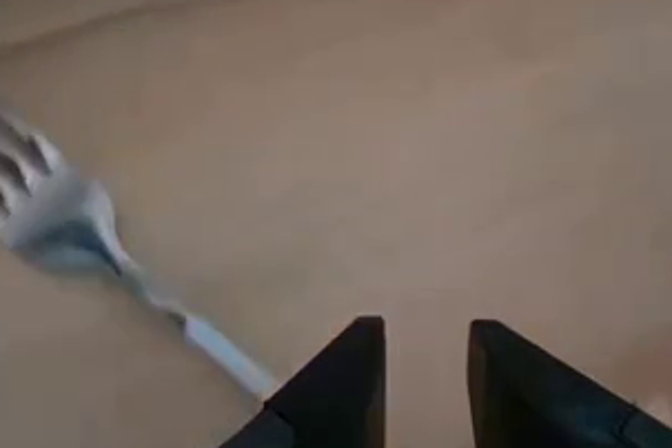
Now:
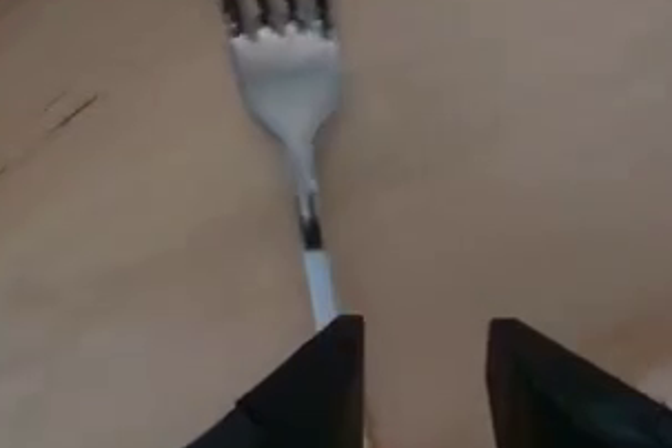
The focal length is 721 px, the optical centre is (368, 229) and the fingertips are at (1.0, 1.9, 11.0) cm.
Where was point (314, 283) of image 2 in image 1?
[215, 348]
